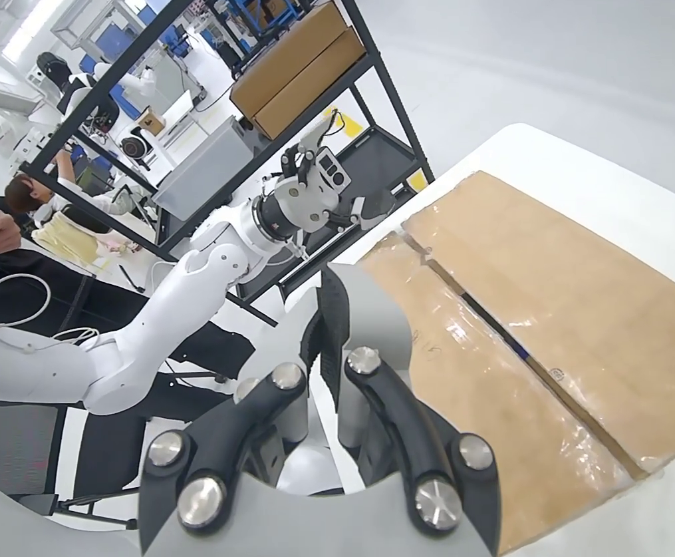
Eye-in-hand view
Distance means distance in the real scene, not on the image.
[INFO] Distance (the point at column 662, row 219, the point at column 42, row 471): 174 cm
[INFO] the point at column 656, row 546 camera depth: 27 cm
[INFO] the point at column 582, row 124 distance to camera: 104 cm
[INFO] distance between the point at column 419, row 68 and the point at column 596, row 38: 79 cm
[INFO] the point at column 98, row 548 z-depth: 36 cm
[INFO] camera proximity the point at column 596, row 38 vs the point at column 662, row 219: The point at column 662, row 219
